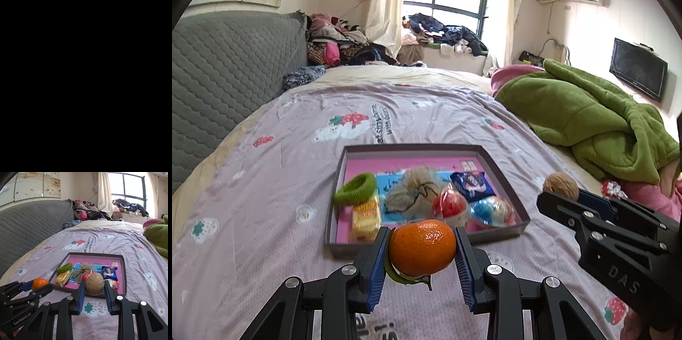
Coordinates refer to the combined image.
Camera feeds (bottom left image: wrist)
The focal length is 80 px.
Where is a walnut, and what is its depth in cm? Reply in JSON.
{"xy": [94, 283], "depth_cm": 10.3}
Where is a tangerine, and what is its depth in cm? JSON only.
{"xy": [40, 283], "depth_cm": 12.5}
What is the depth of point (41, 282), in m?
0.127
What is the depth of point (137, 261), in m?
0.383
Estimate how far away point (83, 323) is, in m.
0.174
